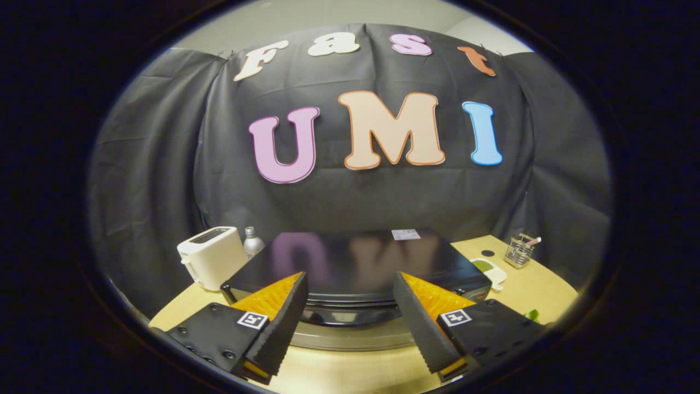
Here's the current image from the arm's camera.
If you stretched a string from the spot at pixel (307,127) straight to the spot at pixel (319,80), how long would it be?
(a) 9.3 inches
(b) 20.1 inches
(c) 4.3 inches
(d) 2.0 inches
a
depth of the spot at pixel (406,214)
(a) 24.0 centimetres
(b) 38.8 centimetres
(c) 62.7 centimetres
c
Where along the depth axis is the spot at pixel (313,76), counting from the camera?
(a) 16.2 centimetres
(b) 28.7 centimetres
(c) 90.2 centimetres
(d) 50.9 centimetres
d
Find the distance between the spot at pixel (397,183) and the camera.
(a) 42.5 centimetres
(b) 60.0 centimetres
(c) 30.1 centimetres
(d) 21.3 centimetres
b
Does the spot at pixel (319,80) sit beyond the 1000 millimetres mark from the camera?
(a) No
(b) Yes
a
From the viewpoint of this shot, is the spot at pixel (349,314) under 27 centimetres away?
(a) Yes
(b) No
a
